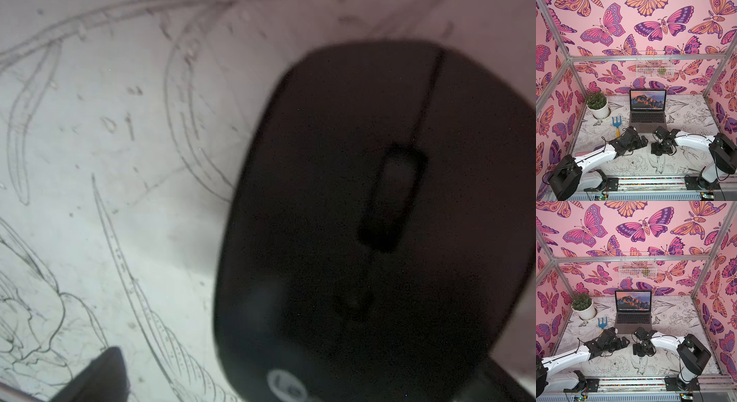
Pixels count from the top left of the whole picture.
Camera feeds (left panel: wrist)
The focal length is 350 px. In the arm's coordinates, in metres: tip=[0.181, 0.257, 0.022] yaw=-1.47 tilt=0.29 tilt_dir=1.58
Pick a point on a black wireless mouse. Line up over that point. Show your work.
Black wireless mouse: at (386, 241)
Going straight down, the gripper lands at: (291, 367)
Error right in the picture: about 0.020 m
Error up in the picture: about 0.049 m
Picture right, in the arm's axes = (cos(yaw), sin(yaw)) = (cos(-1.47), sin(-1.47)) = (0.101, -0.995)
Picture up, in the arm's axes = (-sin(yaw), cos(yaw)) = (0.995, 0.101)
Move = error right * picture right + error up * picture up = 0.020 * (0.101, -0.995) + 0.049 * (0.995, 0.101) = (0.051, -0.015) m
New position = tip + move = (0.181, 0.257) + (0.051, -0.015) = (0.232, 0.242) m
Distance to move = sqrt(0.051^2 + (-0.015)^2) = 0.053 m
Lined up before moving (within 0.02 m)? 0.053 >= 0.02, so no
